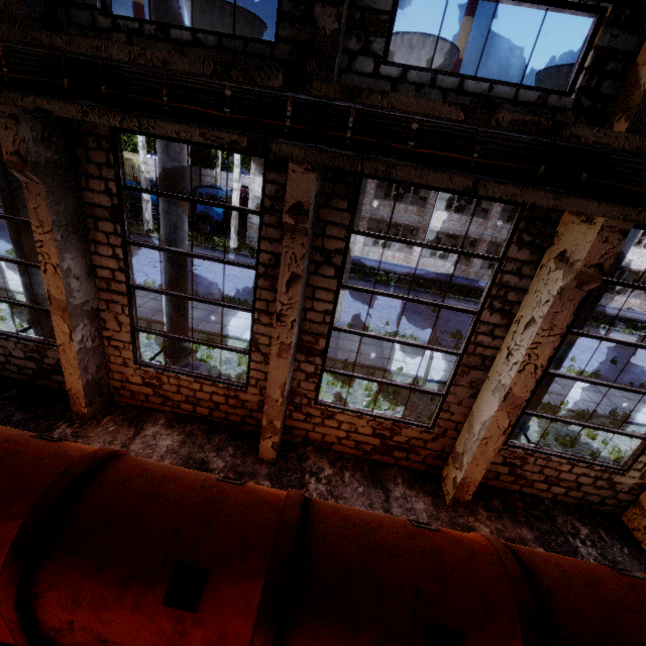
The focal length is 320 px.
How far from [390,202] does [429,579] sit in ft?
76.6

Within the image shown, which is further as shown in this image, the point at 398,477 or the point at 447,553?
the point at 398,477

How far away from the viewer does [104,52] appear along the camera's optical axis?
175 inches

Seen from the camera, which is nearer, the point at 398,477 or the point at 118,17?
the point at 118,17

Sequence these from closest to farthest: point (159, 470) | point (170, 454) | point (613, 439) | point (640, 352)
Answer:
1. point (159, 470)
2. point (170, 454)
3. point (613, 439)
4. point (640, 352)

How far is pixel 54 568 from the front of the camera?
3.77 meters

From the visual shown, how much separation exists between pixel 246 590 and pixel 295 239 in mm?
4791

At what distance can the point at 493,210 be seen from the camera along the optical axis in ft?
75.1

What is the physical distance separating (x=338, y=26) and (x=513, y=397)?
6.58m

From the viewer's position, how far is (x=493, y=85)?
190 inches

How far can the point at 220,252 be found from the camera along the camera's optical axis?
23781 millimetres

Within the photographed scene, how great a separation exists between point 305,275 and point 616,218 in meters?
4.70

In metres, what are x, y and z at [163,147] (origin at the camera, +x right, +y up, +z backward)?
(-3.32, 3.63, -6.70)

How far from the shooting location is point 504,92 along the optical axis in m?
4.85

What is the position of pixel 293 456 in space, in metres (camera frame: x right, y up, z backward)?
(-0.72, -3.25, -7.84)

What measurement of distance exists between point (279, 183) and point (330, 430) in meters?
5.70

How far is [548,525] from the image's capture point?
7.42m

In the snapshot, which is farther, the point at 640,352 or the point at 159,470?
the point at 640,352

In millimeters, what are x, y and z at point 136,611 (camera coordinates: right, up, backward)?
(-2135, -3304, -3703)

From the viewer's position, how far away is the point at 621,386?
6613mm

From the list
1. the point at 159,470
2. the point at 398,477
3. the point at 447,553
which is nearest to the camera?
the point at 447,553

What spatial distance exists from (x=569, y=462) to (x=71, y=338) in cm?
1144

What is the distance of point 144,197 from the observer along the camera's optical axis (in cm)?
2439
